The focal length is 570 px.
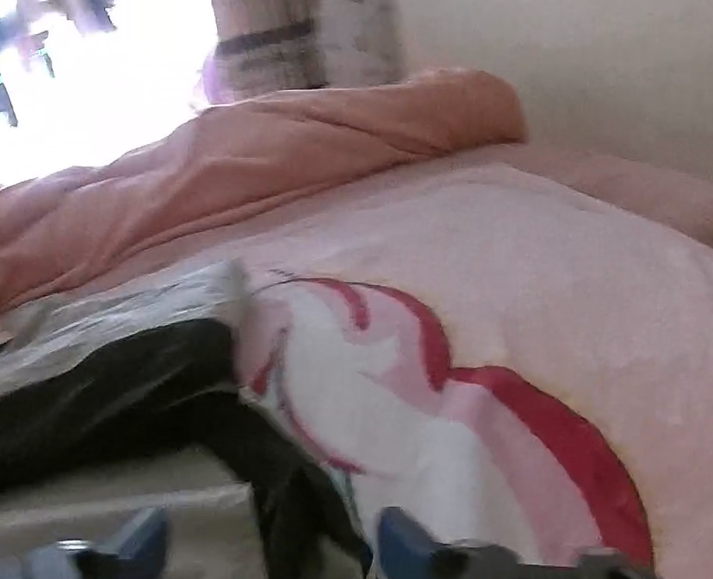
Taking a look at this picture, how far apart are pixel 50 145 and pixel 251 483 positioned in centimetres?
329.7

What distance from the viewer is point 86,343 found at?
39.3cm

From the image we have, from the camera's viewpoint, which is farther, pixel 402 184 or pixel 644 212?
pixel 402 184

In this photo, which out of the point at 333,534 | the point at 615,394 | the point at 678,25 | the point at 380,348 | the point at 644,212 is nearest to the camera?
the point at 333,534

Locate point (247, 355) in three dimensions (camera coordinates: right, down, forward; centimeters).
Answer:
(-8.0, 4.8, 41.9)

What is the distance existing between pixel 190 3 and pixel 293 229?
9.523ft

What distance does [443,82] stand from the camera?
1000 mm

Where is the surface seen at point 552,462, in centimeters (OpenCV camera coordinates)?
(9.6, 7.9, 26.0)

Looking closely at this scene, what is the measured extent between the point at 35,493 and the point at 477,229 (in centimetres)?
44.7

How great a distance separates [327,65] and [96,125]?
1.37 metres

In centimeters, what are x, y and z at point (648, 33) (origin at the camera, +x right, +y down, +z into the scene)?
(74.6, -66.4, 123.4)

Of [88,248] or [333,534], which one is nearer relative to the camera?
[333,534]

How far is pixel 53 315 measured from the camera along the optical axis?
0.55 meters

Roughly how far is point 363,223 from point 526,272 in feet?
0.80

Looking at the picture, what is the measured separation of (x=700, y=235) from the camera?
1.622 ft

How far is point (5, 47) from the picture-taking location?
273.7 cm

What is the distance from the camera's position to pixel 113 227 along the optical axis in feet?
2.88

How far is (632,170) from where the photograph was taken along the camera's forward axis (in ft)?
2.30

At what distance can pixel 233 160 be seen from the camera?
93.2 cm

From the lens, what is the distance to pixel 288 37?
2.74m

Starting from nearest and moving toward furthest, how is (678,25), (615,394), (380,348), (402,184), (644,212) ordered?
(615,394), (380,348), (644,212), (402,184), (678,25)

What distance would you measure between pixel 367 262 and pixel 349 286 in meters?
0.05

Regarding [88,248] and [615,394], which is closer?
[615,394]
